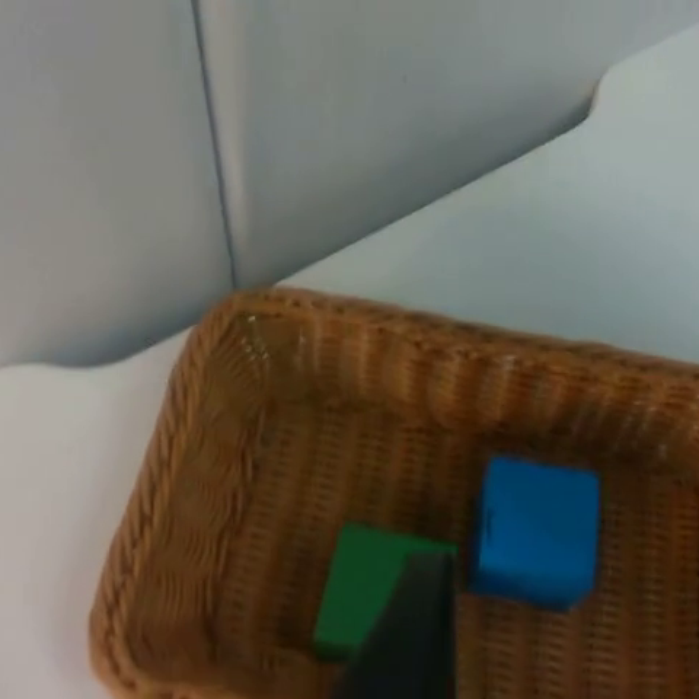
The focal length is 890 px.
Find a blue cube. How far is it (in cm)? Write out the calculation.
Pixel: (533, 549)
Endpoints: (527, 600), (549, 466)
Apparent size = √((549 − 527)² + (600 − 466)²) = 136 px
Physical size ≈ 6.2 cm
Depth = focal length × physical size ÷ apparent size = 890 × 6.2 ÷ 136 = 40.6 cm
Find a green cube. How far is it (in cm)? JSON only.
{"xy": [369, 559], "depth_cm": 36.6}
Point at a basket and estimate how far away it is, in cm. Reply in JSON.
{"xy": [316, 411], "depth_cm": 45.0}
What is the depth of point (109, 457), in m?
0.437
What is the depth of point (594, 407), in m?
0.441
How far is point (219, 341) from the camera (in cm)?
40.2
